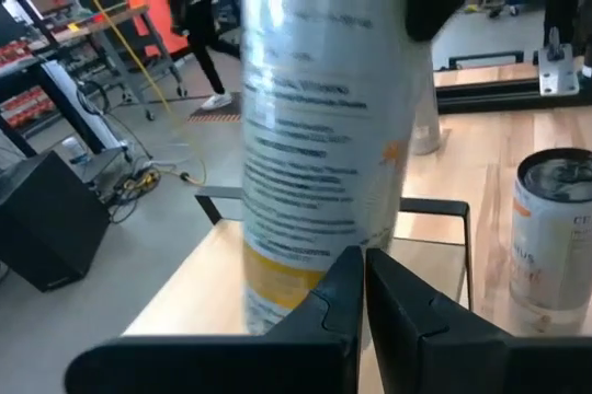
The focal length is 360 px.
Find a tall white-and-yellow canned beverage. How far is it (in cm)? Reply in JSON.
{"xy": [333, 80], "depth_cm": 9.1}
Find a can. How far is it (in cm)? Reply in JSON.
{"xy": [567, 180], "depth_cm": 21.5}
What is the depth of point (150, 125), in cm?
360.0
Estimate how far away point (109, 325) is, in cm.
165.3
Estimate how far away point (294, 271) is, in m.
0.116
